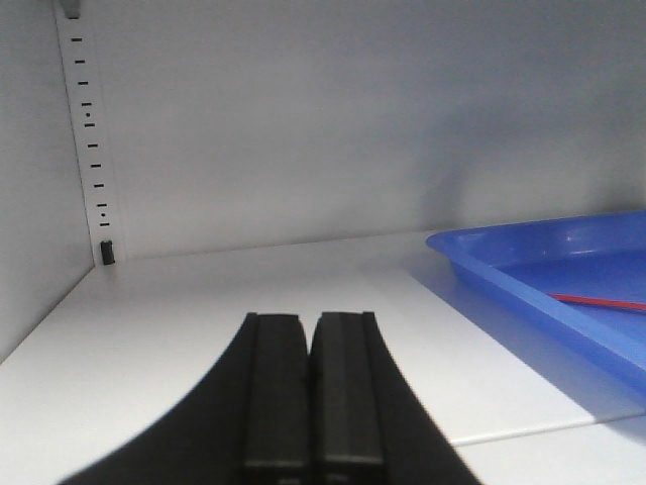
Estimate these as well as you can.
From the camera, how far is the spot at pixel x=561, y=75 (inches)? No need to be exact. 22 inches
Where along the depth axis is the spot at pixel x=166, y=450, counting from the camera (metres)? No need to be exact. 0.07 metres
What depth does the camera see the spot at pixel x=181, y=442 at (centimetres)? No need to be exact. 7 centimetres
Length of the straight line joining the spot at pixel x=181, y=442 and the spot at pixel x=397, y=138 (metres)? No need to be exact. 0.51 metres
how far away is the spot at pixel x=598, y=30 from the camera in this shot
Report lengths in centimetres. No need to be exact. 56 centimetres
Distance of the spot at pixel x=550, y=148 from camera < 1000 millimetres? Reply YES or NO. YES
